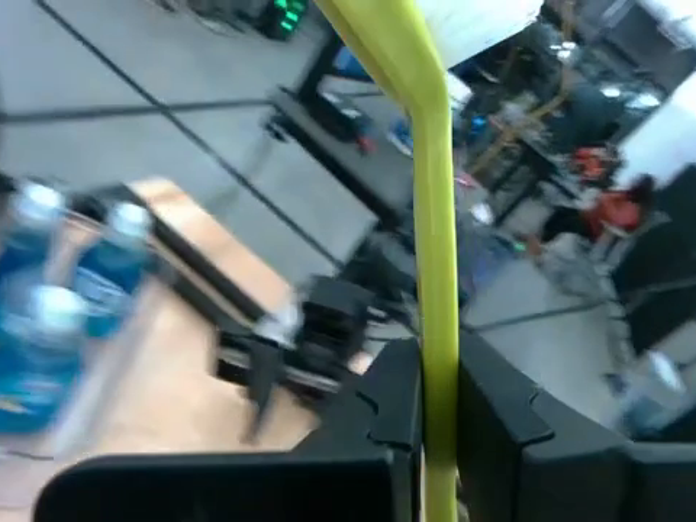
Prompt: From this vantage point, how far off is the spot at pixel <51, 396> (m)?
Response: around 0.41 m

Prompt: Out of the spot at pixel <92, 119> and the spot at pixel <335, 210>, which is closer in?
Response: the spot at pixel <92, 119>

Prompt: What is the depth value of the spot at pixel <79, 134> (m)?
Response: around 2.17 m

